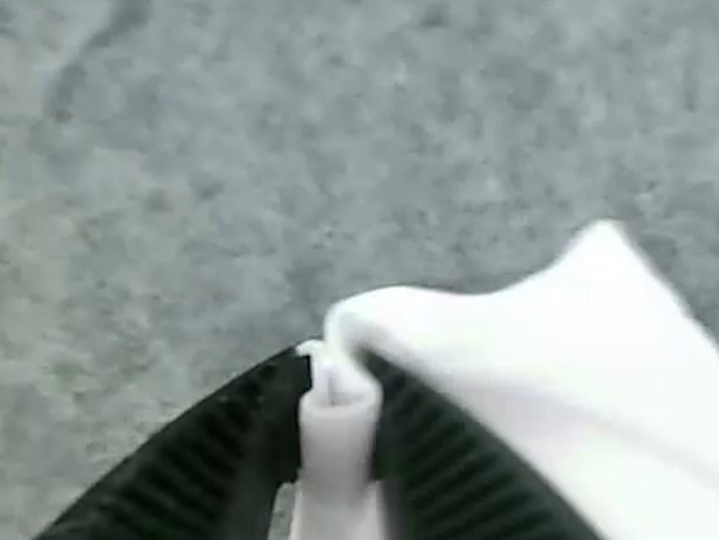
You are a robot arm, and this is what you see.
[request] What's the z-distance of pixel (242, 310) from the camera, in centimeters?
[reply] It's 11.5cm away.
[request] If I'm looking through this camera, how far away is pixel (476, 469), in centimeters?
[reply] Maybe 10.3cm.
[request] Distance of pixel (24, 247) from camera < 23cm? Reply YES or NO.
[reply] YES
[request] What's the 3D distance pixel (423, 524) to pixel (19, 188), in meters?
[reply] Around 0.066m.
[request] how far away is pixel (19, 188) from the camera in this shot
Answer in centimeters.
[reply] The depth is 10.9cm.
